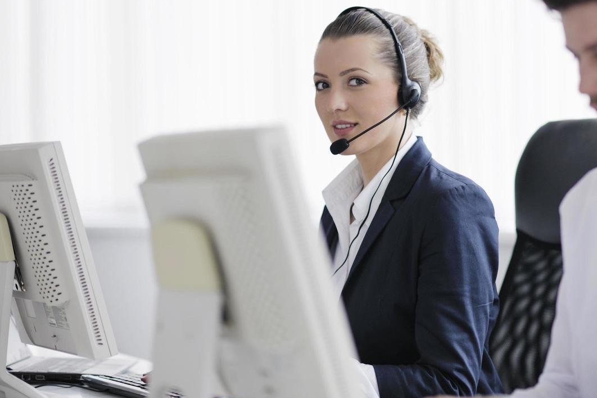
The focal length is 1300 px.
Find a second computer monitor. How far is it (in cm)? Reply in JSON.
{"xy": [250, 268], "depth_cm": 144.2}
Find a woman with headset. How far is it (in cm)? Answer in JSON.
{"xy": [403, 218], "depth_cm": 204.2}
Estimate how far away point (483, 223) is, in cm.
204.4
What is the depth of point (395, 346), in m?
2.018
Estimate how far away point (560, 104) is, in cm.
288.4
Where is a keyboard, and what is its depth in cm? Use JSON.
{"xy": [129, 388], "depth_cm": 199.5}
